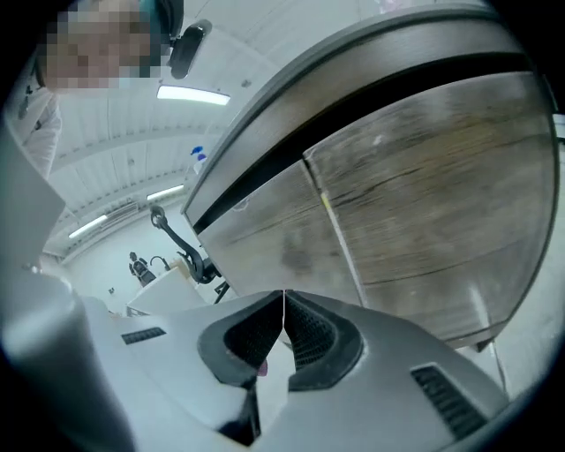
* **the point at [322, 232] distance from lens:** 171 millimetres
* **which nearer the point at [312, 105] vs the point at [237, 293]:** the point at [312, 105]
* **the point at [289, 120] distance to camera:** 124 millimetres
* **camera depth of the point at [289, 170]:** 156 millimetres
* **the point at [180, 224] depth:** 3873 millimetres
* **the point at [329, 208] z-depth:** 153 millimetres
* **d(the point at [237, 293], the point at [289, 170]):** 421 millimetres
